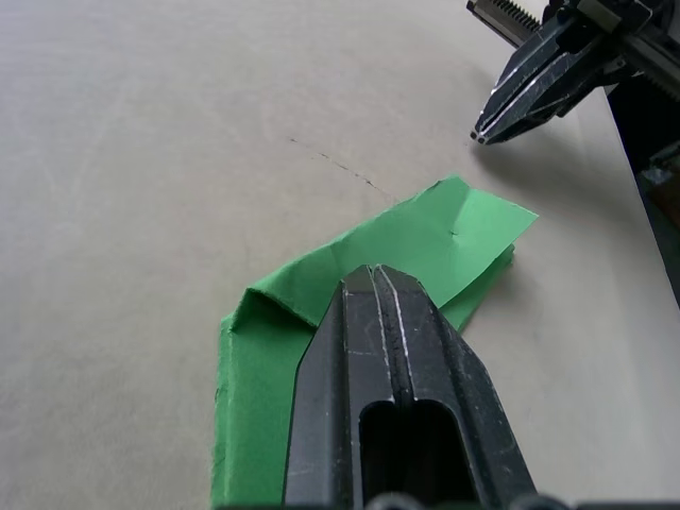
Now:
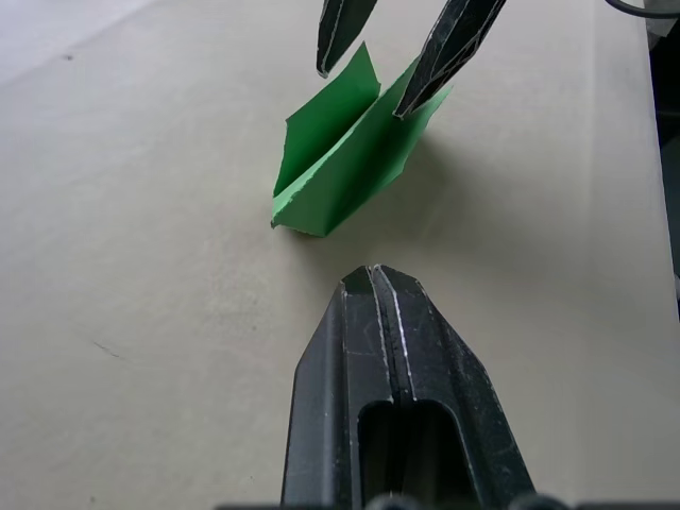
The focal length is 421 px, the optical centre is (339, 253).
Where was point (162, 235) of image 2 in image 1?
out of view
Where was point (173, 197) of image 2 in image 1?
out of view
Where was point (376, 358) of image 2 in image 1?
on the gripper
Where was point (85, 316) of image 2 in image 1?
out of view
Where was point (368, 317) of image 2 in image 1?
on the gripper
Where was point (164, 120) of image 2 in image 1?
out of view
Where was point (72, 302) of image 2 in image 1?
out of view
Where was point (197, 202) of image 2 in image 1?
out of view
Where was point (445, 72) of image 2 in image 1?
moved
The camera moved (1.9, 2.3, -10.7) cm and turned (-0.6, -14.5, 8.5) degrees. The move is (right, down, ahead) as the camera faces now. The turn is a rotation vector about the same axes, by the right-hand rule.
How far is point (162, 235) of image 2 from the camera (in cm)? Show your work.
Match in image 1: out of view, so can't triangulate
Depth ≈ 16.3 cm
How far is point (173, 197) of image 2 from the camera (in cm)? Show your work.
Match in image 1: out of view, so can't triangulate
Depth ≈ 17.5 cm
